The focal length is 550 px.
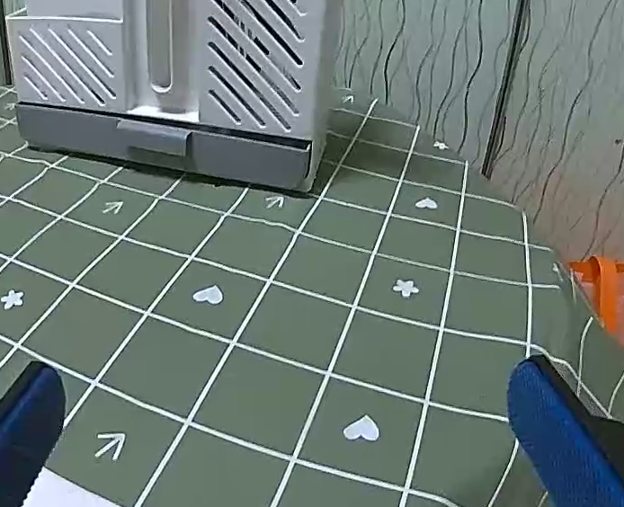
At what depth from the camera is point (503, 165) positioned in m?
0.734

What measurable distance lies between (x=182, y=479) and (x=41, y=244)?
0.584 feet

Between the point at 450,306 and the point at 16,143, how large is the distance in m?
0.356

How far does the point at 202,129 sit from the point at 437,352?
0.210 m

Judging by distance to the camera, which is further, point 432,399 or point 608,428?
point 432,399

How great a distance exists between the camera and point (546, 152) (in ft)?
2.299

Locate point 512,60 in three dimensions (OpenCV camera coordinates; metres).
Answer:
(0.263, -0.246, 0.654)

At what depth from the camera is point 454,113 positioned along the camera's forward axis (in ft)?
2.397

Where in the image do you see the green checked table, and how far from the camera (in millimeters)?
(200, 306), 284 millimeters

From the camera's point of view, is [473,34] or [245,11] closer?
[245,11]

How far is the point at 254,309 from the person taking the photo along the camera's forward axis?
288 millimetres

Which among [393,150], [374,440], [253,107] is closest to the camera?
[374,440]

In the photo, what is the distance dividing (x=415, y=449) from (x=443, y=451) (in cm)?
1.3

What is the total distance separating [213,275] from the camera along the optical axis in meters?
0.305

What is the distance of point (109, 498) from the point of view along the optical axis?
0.195 metres

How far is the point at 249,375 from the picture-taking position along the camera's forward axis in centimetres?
25.3

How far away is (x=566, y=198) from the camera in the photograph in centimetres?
72.8

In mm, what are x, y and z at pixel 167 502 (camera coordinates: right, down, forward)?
(-55, 99, 198)

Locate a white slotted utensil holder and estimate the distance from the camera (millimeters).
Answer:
(182, 56), 342 millimeters
